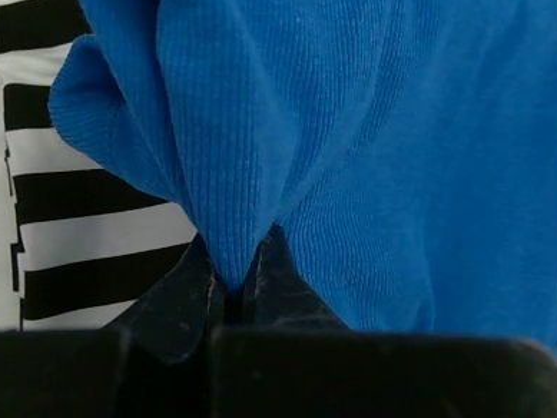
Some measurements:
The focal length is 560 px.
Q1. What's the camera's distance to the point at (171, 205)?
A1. 23.6 cm

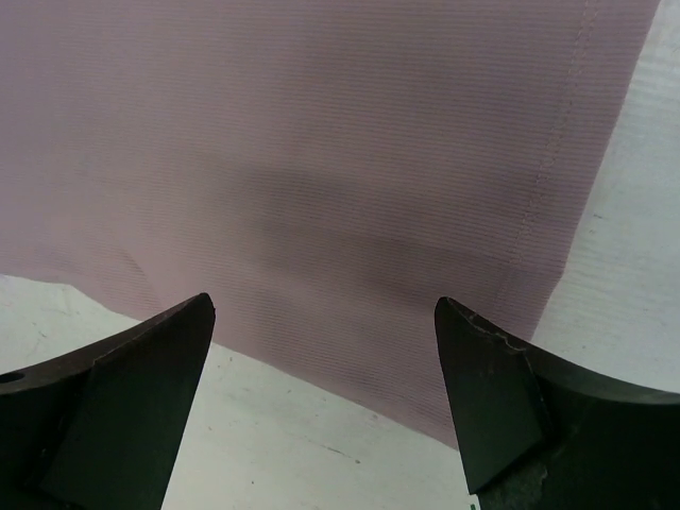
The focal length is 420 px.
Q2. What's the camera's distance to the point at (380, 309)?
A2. 17.7 cm

